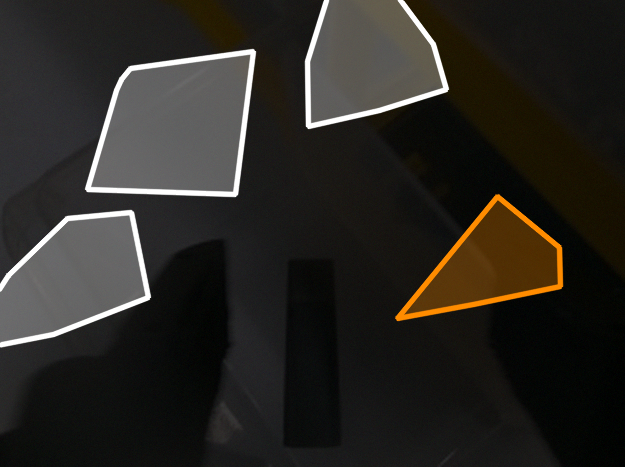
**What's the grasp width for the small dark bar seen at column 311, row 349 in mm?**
17

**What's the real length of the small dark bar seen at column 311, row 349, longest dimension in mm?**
60

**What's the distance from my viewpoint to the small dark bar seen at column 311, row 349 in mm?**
172

